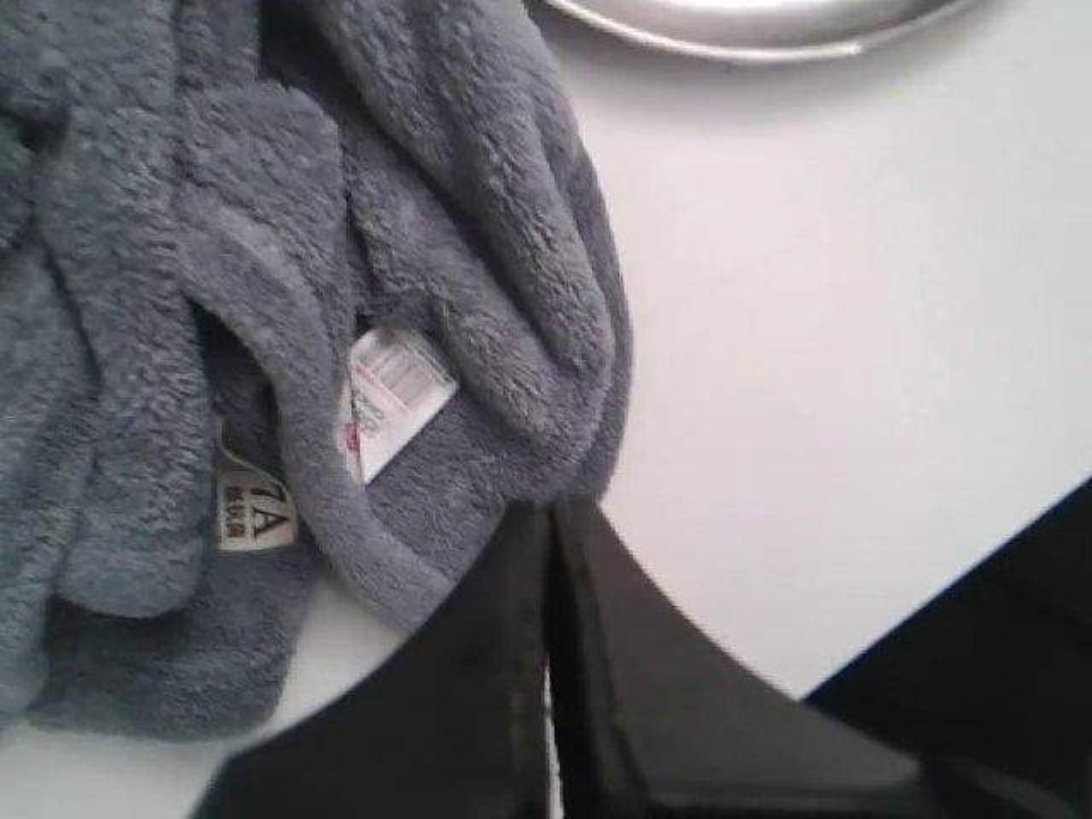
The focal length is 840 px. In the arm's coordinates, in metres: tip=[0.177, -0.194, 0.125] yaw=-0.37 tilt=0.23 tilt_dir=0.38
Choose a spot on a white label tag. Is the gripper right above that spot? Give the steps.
White label tag: pixel (389, 398)
Spot straight below the gripper: (476, 399)
Error right in the picture ~ -0.024 m
Error up in the picture ~ 0.000 m
Picture right, in the arm's axes = (cos(yaw), sin(yaw)) = (cos(-0.37), sin(-0.37)) = (0.932, -0.362)
Picture up, in the arm's axes = (-sin(yaw), cos(yaw)) = (0.362, 0.932)
Move = error right * picture right + error up * picture up = -0.024 * (0.932, -0.362) + 0.000 * (0.362, 0.932) = (-0.022, 0.009) m
Goal = tip + move = (0.177, -0.194) + (-0.022, 0.009) = (0.155, -0.185) m
Length of the move = sqrt((-0.022)**2 + 0.009**2) = 0.024 m
Lined up (within 0.02 m)? 0.024 >= 0.02, so no
